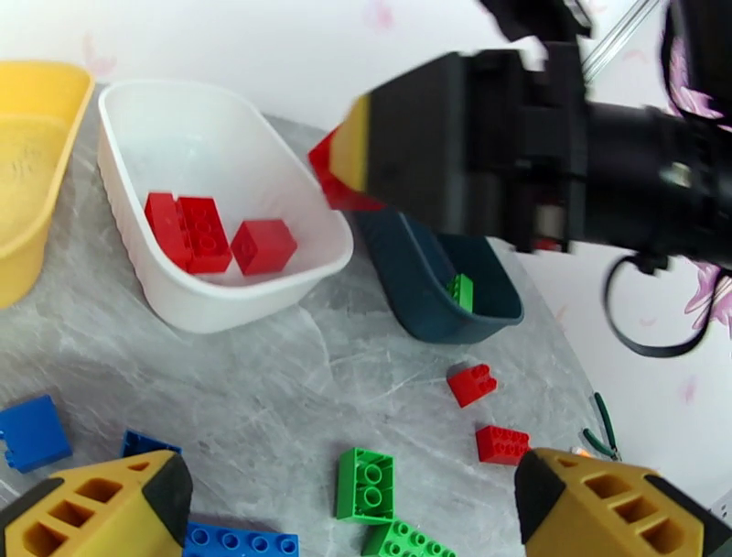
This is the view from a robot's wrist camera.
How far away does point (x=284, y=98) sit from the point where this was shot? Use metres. 0.482 metres.
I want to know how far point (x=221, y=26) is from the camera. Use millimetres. 353 millimetres.
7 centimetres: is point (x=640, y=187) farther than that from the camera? Yes.
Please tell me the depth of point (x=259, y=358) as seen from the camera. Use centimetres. 25.9 centimetres.
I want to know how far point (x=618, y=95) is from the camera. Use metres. 0.571 metres.
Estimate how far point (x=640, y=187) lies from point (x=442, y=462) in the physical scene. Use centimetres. 26.6 centimetres.
